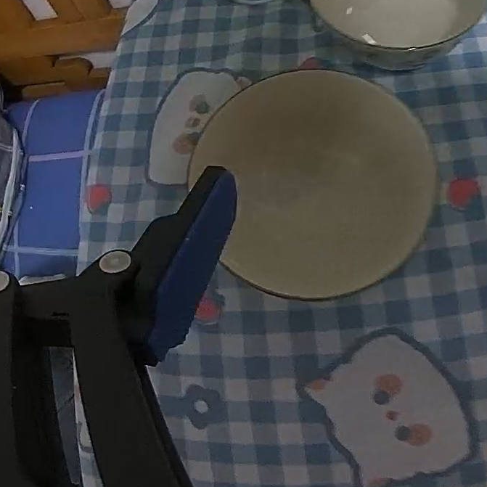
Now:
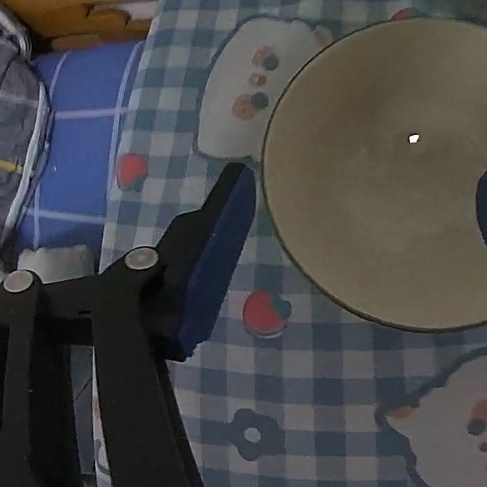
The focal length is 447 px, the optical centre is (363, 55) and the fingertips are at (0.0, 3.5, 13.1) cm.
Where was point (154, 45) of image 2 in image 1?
[112, 95]
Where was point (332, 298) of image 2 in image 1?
[260, 289]
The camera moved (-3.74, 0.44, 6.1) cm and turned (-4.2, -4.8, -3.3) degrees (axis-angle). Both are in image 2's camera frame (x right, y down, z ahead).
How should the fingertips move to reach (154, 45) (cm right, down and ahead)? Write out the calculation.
Match in image 1: (112, 95)
Lens distortion: too large to triangulate
Depth by eye ≈ 27.7 cm
Right of the camera ≈ -14.0 cm
Down from the camera ≈ -0.7 cm
From the fingertips = (right, down, depth) - fingertips = (-14.0, -0.7, 27.7) - (0.0, 3.5, 13.1) = (-14.0, -4.2, 14.6) cm
Is that point where the fingertips would close? no
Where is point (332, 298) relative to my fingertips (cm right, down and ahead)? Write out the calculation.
Match in image 1: (260, 289)
Lens distortion: too large to triangulate
Depth by eye ≈ 13.1 cm
Right of the camera ≈ -1.0 cm
Down from the camera ≈ 8.0 cm
From the fingertips = (right, down, depth) - fingertips = (-1.0, 8.0, 13.1) - (0.0, 3.5, 13.1) = (-1.0, 4.5, 0.0) cm
Is that point where the fingertips would close? no
